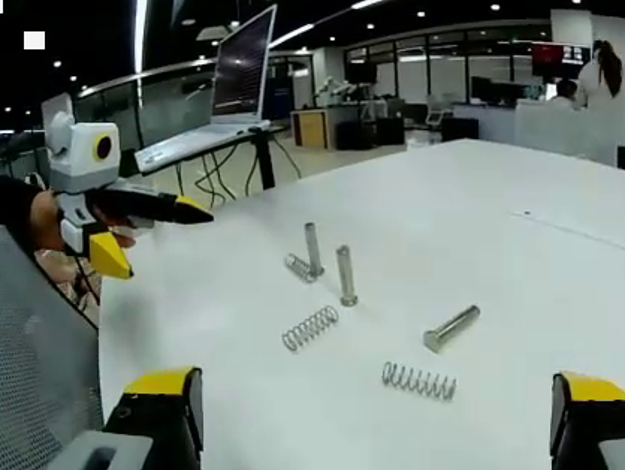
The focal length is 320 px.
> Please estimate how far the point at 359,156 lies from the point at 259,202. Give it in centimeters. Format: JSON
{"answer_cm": 401.2}
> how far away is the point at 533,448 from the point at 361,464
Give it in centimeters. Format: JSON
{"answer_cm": 10.6}
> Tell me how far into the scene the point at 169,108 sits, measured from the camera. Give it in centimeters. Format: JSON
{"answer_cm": 529.4}
